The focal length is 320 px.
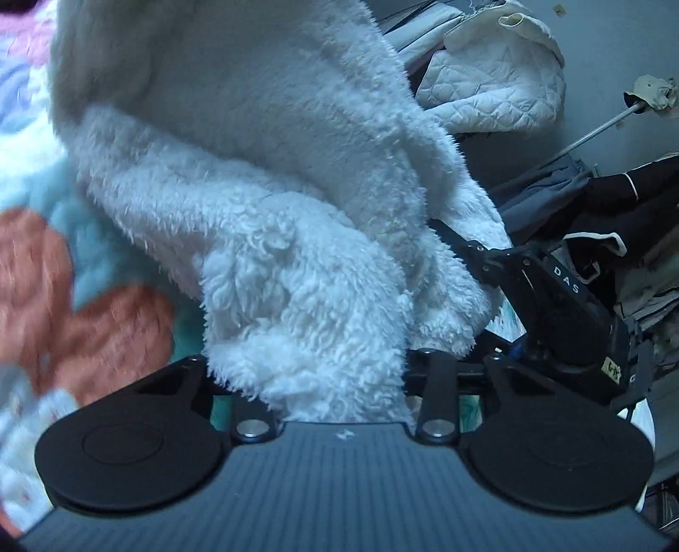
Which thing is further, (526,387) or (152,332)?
(152,332)

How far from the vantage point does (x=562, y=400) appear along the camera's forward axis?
0.062 metres

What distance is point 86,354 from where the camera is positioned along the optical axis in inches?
3.66

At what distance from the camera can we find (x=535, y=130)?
884 mm

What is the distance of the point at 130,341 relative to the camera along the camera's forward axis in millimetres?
112

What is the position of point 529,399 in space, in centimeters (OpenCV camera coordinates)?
(4.7, 3.4, 6.5)

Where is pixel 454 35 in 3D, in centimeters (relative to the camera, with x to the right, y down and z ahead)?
(38.7, -80.4, 84.8)

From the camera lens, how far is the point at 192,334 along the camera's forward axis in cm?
13.8

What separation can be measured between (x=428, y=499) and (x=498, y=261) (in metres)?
0.135

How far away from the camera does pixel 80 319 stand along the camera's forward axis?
0.094 meters

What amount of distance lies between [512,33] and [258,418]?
3.944 ft

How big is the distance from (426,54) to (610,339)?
115.5 centimetres

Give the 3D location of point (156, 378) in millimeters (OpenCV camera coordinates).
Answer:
(-54, 33, 75)

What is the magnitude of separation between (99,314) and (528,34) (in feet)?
3.908

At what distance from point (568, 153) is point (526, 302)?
4.440 feet

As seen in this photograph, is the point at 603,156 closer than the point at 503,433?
No

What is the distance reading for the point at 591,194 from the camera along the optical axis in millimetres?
965

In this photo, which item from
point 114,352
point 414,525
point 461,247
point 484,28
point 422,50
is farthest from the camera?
point 422,50

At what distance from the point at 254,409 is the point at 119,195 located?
0.090 meters

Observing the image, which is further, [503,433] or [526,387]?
[526,387]

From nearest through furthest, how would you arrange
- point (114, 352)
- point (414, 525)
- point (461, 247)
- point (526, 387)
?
point (414, 525), point (526, 387), point (114, 352), point (461, 247)

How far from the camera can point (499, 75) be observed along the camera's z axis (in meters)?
0.883

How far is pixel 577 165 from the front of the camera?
40.99 inches
